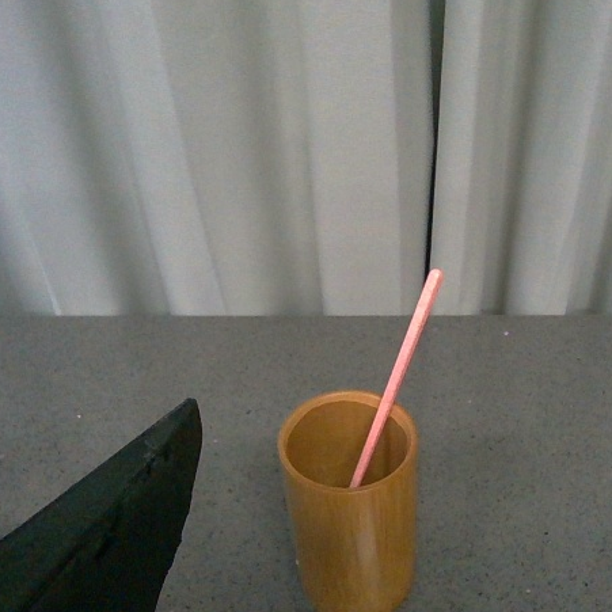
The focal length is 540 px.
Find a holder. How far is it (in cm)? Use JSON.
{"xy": [349, 505], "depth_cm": 28.2}
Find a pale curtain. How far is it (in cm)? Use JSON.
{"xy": [205, 125], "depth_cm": 54.5}
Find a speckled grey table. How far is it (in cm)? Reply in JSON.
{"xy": [544, 396], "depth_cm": 53.2}
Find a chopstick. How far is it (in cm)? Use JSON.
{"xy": [399, 376], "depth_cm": 32.2}
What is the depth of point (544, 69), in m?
0.539
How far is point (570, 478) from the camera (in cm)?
44.2
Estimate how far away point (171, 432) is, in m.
0.087
